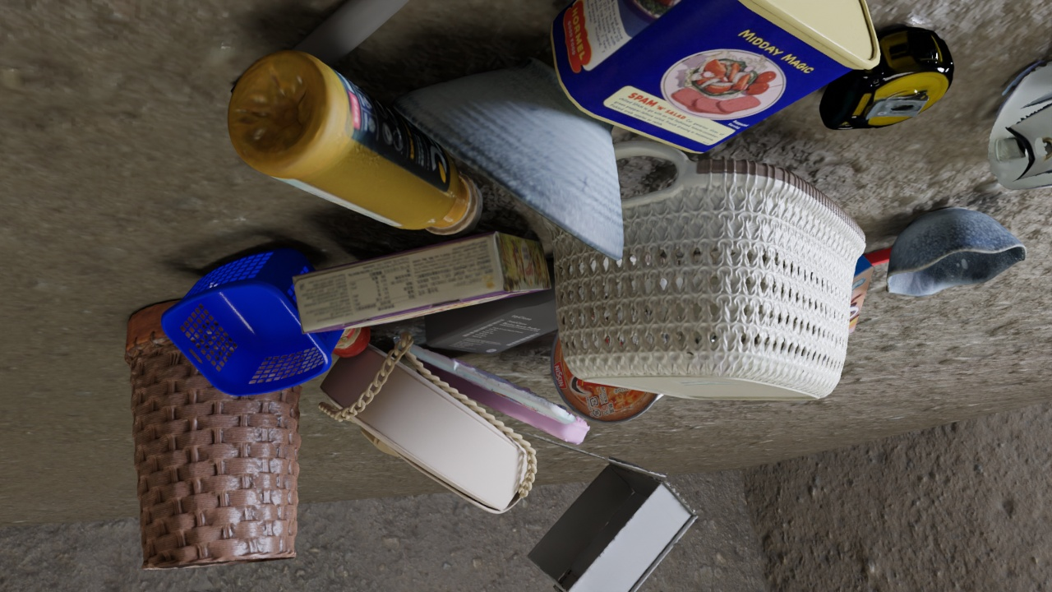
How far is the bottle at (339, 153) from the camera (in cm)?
39.4
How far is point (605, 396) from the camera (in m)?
0.74
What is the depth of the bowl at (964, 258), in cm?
64.8
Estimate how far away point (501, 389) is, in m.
0.79
